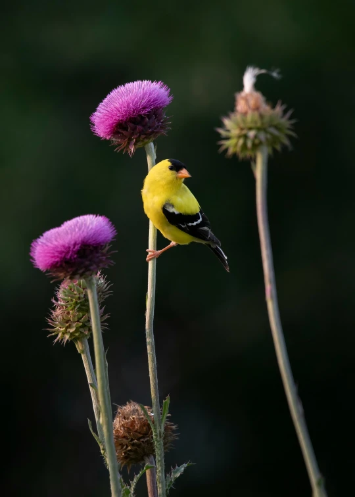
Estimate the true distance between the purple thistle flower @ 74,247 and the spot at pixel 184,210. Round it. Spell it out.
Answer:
twenty-nine centimetres
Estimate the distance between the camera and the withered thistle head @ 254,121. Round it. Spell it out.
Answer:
seventy centimetres
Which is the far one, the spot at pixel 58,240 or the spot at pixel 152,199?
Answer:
the spot at pixel 152,199
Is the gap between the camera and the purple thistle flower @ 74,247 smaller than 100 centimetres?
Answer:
yes
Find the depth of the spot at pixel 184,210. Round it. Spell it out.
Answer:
ninety-eight centimetres
